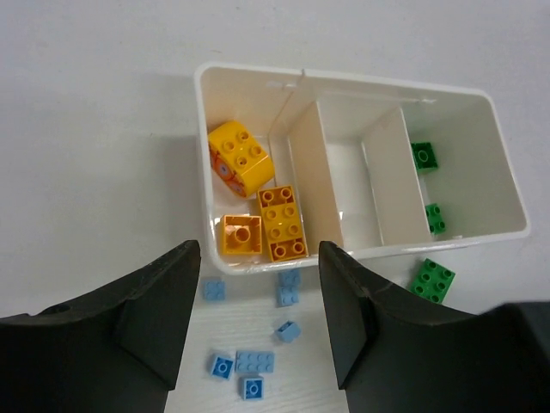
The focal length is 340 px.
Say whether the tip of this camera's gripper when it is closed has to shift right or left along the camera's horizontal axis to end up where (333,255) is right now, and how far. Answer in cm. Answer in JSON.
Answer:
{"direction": "right", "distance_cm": 2.6}

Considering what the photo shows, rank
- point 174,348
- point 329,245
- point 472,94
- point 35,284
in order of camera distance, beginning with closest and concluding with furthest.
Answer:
point 174,348 → point 329,245 → point 35,284 → point 472,94

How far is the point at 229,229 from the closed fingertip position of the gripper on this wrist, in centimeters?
13.0

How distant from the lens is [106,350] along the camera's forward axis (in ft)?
0.216

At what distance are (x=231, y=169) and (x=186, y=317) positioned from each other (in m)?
0.163

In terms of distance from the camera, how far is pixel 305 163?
0.298 meters

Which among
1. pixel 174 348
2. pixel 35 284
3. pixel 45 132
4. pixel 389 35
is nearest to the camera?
pixel 174 348

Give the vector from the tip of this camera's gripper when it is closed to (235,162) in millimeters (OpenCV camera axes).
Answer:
(-28, -55, 118)

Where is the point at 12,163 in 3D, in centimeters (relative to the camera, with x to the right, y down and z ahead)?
(-19.9, -3.6, 25.0)

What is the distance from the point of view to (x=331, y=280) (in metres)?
0.117

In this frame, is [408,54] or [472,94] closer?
[472,94]

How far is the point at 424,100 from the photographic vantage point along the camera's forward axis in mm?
305

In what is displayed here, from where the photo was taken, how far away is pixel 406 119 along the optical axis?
333 mm

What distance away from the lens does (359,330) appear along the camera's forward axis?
0.081 meters

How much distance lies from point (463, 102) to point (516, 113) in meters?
0.243

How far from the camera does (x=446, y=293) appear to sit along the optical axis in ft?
1.085

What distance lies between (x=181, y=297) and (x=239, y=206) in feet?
0.607

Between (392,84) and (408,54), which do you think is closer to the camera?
(392,84)

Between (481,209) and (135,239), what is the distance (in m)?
0.319

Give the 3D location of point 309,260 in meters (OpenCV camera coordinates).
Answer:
(0.021, 0.031, 0.213)

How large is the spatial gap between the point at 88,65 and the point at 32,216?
0.450 feet

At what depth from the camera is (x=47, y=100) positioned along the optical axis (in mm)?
269

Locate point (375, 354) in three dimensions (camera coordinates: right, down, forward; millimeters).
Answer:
(20, 30, 69)

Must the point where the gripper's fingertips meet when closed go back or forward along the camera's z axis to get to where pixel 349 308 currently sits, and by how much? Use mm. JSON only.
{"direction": "back", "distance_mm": 58}

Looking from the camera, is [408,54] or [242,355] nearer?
[242,355]

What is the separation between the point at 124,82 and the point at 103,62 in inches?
0.96

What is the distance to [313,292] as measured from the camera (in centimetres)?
30.7
